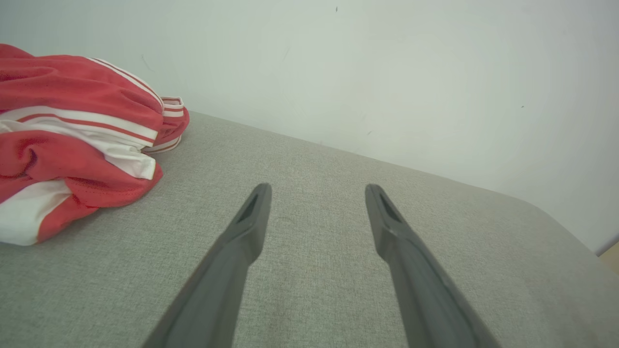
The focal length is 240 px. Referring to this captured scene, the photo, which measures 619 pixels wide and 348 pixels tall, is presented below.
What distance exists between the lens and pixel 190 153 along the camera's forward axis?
31.3 cm

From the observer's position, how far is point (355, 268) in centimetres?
23.6

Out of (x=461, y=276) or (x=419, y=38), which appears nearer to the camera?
(x=461, y=276)

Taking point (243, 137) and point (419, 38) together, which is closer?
point (243, 137)

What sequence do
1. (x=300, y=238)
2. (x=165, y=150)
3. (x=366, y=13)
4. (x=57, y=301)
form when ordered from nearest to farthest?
(x=57, y=301)
(x=300, y=238)
(x=165, y=150)
(x=366, y=13)

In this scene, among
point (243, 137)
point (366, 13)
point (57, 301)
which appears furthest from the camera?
point (366, 13)

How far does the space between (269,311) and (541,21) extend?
835mm

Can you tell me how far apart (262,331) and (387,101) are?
0.600 meters

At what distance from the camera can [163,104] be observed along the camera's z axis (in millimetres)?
276

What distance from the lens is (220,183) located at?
27.8 cm

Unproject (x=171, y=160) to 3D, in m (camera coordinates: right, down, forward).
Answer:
(-0.175, -0.031, 0.291)

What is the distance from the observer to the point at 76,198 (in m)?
0.186

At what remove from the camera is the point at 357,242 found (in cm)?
26.3

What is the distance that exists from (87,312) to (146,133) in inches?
6.20

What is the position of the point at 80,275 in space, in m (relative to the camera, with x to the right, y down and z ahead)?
(-0.173, 0.068, 0.166)

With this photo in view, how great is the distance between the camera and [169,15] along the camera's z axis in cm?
49.9

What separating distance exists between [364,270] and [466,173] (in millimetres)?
682

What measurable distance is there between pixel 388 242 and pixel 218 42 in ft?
2.029

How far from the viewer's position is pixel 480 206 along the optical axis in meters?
0.443

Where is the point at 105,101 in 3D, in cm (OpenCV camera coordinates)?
(-17.8, -7.2, 19.5)

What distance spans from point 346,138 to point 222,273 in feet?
2.081

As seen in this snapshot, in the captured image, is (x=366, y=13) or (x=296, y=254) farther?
(x=366, y=13)

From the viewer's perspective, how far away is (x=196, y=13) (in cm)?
50.0
